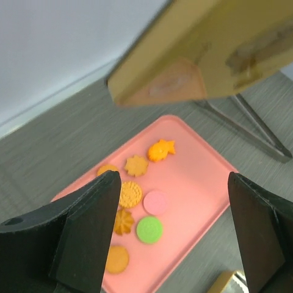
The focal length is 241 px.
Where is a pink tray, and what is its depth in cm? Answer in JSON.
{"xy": [193, 177], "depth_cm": 46.7}
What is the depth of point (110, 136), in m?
0.476
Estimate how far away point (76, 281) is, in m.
0.086
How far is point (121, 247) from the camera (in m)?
0.377
